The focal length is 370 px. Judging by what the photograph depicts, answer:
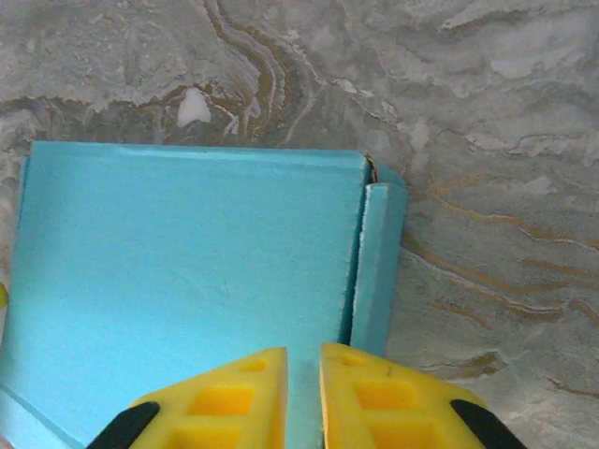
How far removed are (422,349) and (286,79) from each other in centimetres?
10.7

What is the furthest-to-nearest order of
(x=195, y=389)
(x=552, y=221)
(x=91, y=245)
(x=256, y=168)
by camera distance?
(x=91, y=245), (x=256, y=168), (x=552, y=221), (x=195, y=389)

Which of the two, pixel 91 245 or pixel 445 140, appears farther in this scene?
pixel 91 245

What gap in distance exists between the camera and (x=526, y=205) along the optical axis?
98mm

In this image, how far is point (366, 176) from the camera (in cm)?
10.0

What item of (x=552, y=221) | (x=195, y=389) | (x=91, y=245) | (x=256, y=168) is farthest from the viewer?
(x=91, y=245)

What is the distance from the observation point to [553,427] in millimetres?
94

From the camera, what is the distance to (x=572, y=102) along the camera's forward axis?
9.4 cm

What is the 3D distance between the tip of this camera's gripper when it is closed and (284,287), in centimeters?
2.4

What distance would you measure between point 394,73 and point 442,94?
18mm

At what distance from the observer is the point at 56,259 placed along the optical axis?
17.5 cm

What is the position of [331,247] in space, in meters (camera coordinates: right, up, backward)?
(0.009, -0.006, -0.103)

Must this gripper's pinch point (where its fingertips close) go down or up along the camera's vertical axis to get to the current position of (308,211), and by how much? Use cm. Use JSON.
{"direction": "up", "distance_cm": 3.9}

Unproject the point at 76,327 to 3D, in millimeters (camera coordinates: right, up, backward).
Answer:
(-102, -47, -165)

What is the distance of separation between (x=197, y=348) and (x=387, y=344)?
0.065 metres

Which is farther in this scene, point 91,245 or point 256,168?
point 91,245

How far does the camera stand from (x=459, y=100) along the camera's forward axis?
108 millimetres

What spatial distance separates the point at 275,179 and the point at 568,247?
8.2 centimetres

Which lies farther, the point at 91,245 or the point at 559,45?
the point at 91,245

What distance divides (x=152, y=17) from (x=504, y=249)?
7.59 inches

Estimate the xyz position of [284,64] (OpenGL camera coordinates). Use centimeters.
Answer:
(-0.6, 6.2, -14.1)

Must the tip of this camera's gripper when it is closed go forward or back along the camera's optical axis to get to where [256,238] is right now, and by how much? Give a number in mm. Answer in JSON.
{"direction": "forward", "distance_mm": 22}

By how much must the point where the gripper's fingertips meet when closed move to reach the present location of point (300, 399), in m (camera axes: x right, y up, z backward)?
(-0.001, -0.018, -0.017)

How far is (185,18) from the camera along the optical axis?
0.171 metres

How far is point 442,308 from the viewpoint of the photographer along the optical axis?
10.9 centimetres

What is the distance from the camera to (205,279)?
12.5 cm

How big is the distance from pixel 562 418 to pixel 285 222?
0.089m
